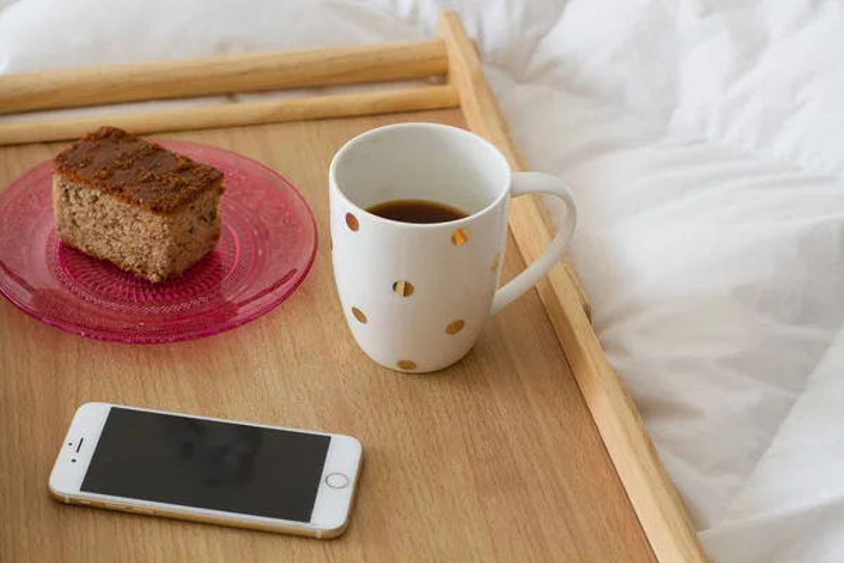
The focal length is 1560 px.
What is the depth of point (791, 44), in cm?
93.3
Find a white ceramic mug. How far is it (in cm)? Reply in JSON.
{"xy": [428, 262], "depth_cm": 69.6}
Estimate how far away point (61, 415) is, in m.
0.72
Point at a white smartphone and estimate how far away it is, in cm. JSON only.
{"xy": [207, 470], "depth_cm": 69.0}
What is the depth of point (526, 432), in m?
0.73
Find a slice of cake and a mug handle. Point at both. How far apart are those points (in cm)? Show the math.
Slice of cake: at (135, 203), depth ≈ 76.1 cm
Mug handle: at (556, 245), depth ≈ 73.8 cm
Difference across the image ≈ 20.4 cm
Depth difference = 76.1 − 73.8 = 2.3 cm
Distance = √(difference across the image² + depth difference²) = √(20.4² + 2.3²) = 20.5 cm
